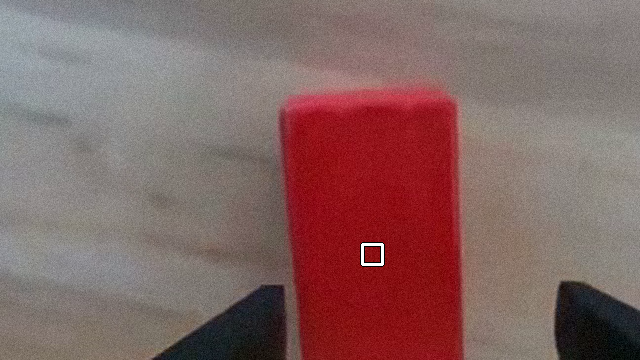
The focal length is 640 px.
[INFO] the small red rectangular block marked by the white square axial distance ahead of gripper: 1.2 cm.
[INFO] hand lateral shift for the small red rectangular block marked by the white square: Left 1.0 cm.
